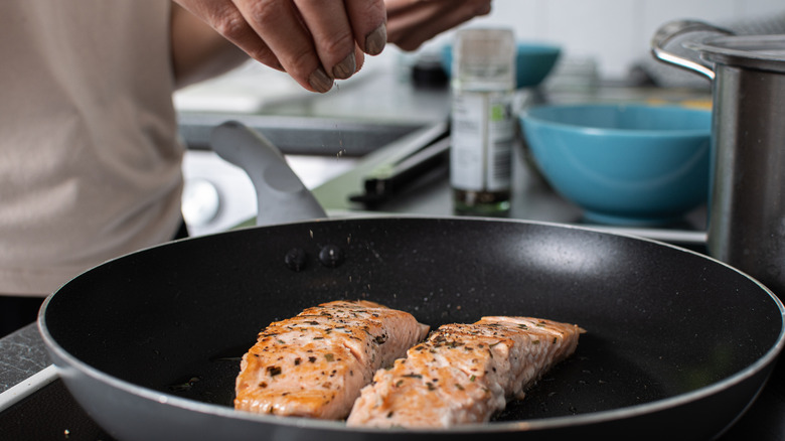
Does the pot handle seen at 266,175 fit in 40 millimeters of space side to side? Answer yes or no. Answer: Yes.
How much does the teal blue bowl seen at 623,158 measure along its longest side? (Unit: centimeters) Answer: Approximately 13.0 centimeters.
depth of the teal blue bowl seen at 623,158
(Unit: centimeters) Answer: Approximately 80.1 centimeters.
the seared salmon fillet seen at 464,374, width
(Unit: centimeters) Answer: Approximately 5.2 centimeters.
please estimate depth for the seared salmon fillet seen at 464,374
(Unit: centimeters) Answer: Approximately 58.6 centimeters.
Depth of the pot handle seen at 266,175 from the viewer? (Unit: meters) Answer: Approximately 0.721 meters.
